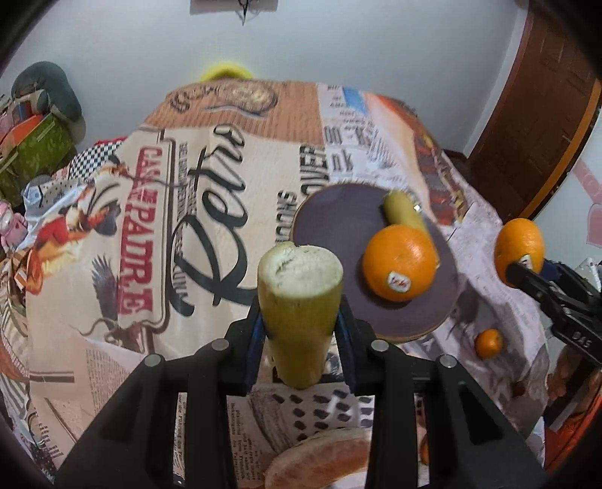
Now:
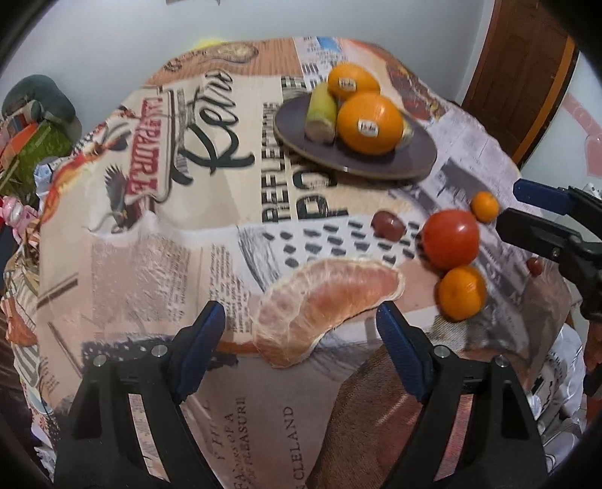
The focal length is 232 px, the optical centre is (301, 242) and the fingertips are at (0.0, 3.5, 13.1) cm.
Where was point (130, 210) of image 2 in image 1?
[124, 333]
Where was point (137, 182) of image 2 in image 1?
[130, 296]
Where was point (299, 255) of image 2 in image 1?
[308, 419]
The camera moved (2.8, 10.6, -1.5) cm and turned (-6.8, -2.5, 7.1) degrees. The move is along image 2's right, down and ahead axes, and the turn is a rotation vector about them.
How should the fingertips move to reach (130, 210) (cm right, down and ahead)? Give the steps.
Match in image 1: (124, 333)
Lens distortion: too large to triangulate
Depth ≈ 17.2 cm
Right of the camera ≈ -15.9 cm
Down from the camera ≈ -3.0 cm
Offset = (right, down, depth) - fingertips = (-15.9, -3.0, 17.2) - (0.0, 3.5, 13.1) = (-15.9, -6.5, 4.1) cm
If I closed now, would that point be between the fingertips? no
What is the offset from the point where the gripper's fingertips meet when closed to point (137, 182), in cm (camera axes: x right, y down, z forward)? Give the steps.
Match in image 1: (130, 296)
Lens distortion: too large to triangulate
Depth ≈ 18.8 cm
Right of the camera ≈ -16.7 cm
Down from the camera ≈ -6.1 cm
Offset = (right, down, depth) - fingertips = (-16.7, -6.1, 18.8) - (0.0, 3.5, 13.1) = (-16.7, -9.6, 5.7) cm
If I closed now, would that point be between the fingertips? no
